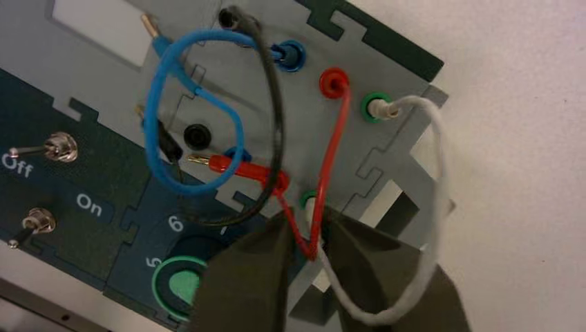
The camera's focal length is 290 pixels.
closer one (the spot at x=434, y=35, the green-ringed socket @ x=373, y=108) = The green-ringed socket @ x=373, y=108
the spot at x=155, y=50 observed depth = 13.6 centimetres
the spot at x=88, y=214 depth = 17.3 centimetres
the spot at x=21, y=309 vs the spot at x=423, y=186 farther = The spot at x=21, y=309
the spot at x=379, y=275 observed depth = 7.3 centimetres
